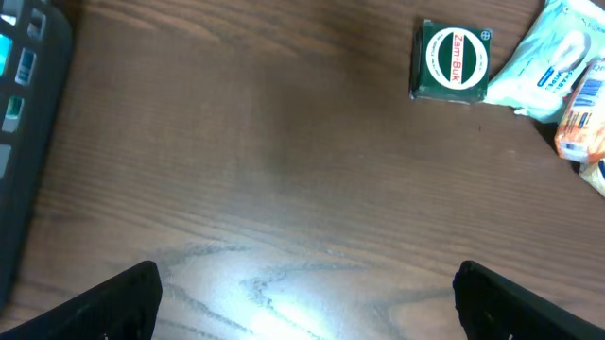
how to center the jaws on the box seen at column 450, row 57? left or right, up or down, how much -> 4.9in to the right, 1.7in up
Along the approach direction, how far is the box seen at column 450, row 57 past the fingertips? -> about 8.2in
